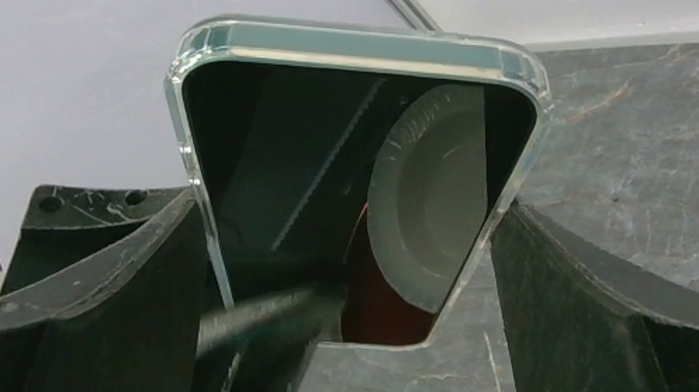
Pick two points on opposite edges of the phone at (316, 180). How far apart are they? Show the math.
Real span ≈ 7.4 cm
Endpoints: (187, 170), (514, 197)
Span in the image = √((514 − 187)² + (197 − 170)²) = 328 px
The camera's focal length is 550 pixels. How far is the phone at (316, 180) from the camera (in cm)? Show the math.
Depth = focal length × real span ÷ span in the image = 550 × 7.4 ÷ 328 = 12.4 cm
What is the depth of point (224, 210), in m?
0.13
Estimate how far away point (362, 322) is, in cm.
17.5
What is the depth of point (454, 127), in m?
0.11
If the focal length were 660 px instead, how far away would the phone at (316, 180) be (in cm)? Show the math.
Depth = focal length × real span ÷ span in the image = 660 × 7.4 ÷ 328 = 14.9 cm
